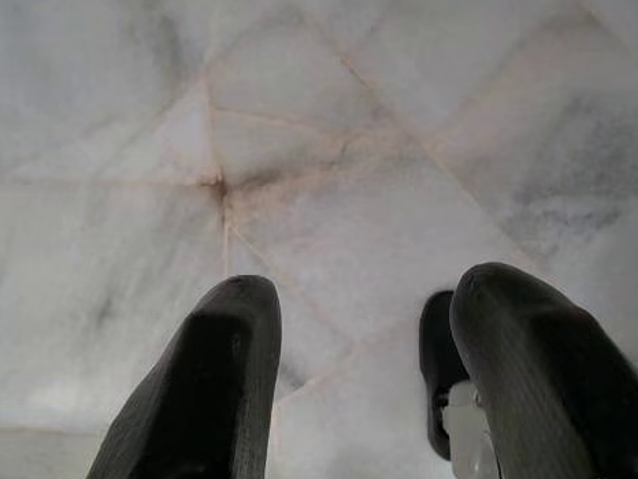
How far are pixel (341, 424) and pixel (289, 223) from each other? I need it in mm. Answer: 257 millimeters.
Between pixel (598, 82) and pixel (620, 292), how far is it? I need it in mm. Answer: 256 millimeters.
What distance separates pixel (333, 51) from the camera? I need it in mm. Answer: 704 millimeters.
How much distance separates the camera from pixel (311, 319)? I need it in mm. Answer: 688 millimeters.
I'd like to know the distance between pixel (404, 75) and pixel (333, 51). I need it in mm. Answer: 95 millimeters.
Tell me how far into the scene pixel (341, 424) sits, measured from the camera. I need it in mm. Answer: 677 millimeters.
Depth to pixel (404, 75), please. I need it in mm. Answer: 693 millimeters.
